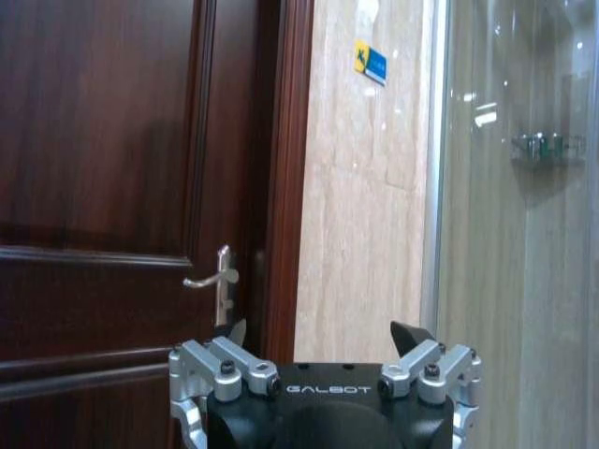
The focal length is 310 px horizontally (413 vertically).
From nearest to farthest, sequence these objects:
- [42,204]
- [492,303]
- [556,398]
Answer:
1. [42,204]
2. [556,398]
3. [492,303]

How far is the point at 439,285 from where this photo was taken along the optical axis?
943 millimetres

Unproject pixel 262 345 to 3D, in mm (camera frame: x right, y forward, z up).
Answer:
(-84, 639, -189)

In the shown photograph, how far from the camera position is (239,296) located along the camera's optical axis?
70.0cm

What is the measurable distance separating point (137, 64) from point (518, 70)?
0.954 m

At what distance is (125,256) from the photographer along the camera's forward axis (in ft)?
1.911

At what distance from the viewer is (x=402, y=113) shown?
0.908m

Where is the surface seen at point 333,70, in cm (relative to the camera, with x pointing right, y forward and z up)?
(7.8, 75.8, 29.2)

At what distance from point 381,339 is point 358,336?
0.293 ft

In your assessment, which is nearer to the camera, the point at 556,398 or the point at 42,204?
the point at 42,204

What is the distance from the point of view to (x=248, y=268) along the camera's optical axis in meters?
0.698

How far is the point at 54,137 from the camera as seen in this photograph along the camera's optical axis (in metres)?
0.522

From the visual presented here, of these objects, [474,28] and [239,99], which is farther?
[474,28]

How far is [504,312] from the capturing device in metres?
0.796

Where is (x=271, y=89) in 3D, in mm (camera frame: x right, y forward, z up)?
(-69, 684, 231)

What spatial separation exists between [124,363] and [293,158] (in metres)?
0.456

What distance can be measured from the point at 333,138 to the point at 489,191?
0.473 m

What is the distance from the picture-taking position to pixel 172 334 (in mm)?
631

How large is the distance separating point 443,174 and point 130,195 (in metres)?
0.872

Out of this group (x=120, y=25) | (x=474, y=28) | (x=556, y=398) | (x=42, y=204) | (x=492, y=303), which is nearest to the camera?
(x=42, y=204)

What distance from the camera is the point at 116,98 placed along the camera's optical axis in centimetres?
57.3

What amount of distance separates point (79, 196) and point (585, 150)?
1.067 m

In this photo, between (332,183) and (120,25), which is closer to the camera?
(120,25)
